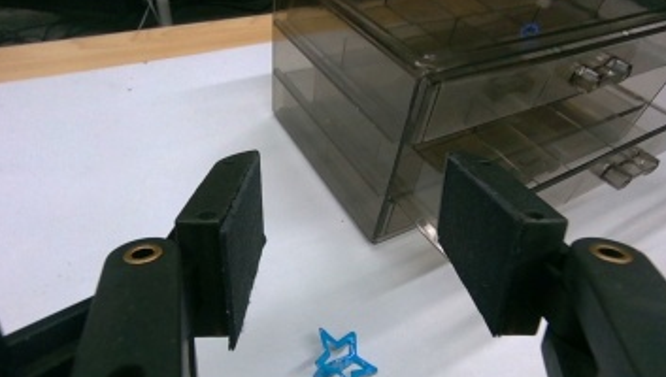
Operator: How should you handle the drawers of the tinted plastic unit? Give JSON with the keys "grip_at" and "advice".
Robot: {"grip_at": "the small clear knob on the drawer front", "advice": "Pull or push gently and straight, so the plastic doesn't crack and the unit doesn't slide."}
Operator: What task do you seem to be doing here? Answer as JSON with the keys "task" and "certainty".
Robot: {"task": "probably picking up the small blue piece between your open jaws, perhaps to put it in a drawer", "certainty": "medium"}
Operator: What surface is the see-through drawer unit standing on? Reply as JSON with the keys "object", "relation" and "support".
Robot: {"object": "see-through drawer unit", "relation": "on", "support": "white tabletop"}
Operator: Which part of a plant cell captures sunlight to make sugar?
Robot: The chloroplast
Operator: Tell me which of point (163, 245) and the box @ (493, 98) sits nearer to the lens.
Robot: It looks like point (163, 245) is nearer.
